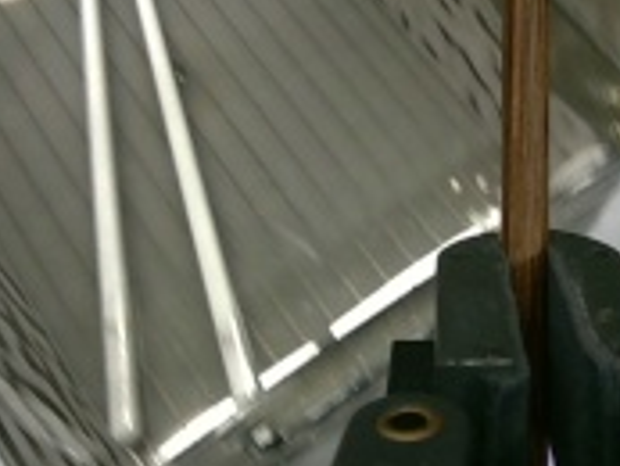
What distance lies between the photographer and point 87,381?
0.237m

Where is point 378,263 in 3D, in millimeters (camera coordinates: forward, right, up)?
(243, 22, -10)

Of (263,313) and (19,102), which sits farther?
(19,102)

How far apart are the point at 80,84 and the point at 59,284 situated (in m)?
0.071

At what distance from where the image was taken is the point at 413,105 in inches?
10.42

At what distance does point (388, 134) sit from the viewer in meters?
0.261

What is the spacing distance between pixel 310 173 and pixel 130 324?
0.071 metres

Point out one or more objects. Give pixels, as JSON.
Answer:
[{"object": "chopstick", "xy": [525, 30]}]

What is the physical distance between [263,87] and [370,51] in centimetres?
3.9

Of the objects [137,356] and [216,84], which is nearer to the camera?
[137,356]

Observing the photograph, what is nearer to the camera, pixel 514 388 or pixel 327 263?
pixel 514 388

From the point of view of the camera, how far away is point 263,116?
268 mm

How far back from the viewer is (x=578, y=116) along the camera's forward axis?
19.8cm

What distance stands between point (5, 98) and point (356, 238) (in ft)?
0.414

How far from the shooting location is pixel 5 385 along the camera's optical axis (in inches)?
6.78

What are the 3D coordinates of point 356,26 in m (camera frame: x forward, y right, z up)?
(0.280, 0.017, 0.073)

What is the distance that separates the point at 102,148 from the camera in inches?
10.40

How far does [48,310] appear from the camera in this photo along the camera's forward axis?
0.811 ft
